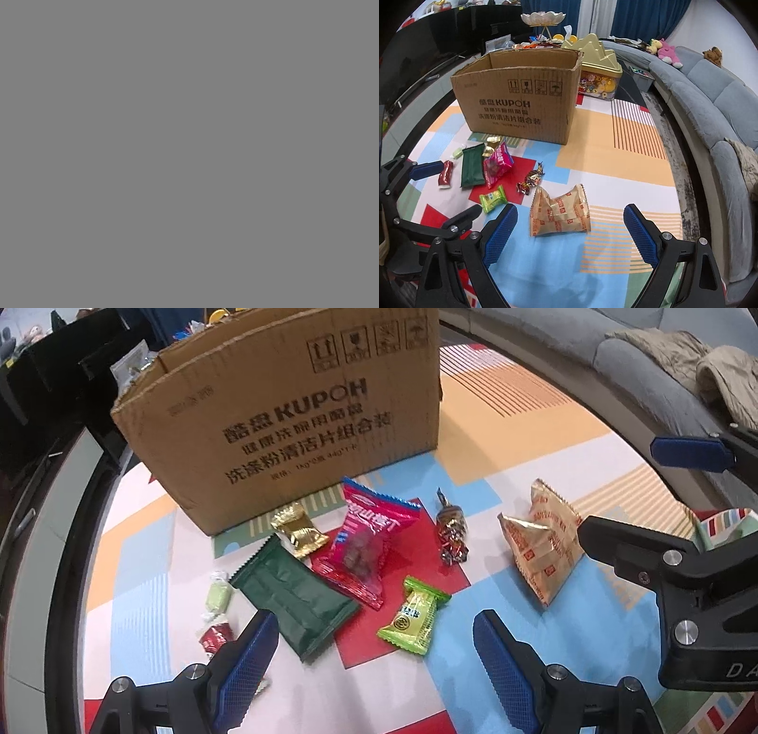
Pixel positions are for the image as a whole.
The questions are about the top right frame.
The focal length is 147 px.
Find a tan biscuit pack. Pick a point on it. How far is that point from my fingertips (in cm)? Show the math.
Where the fingertips would meet: at (571, 203), depth ≈ 12.9 cm
Tan biscuit pack: at (560, 214), depth ≈ 17.0 cm
Forward = object depth - fingertip depth = 17.0 - 12.9 = 4.1 cm
Right of the fingertips ≈ -1.3 cm
Down from the fingertips ≈ 2.6 cm
Distance = sqrt(forward^2 + right^2 + down^2) = sqrt(4.1^2 + (-1.3)^2 + 2.6^2) = 5.0 cm
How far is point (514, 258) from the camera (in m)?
0.158
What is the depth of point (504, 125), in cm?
25.5
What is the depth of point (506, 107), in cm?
21.6
